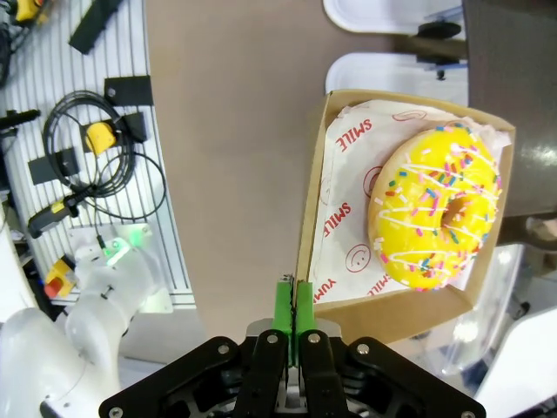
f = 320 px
- which farther pixel x=36, y=188 or pixel x=104, y=349: pixel x=36, y=188
- pixel x=247, y=219 z distance from camera: 48 cm
- viewer distance to pixel x=356, y=25: 35 cm
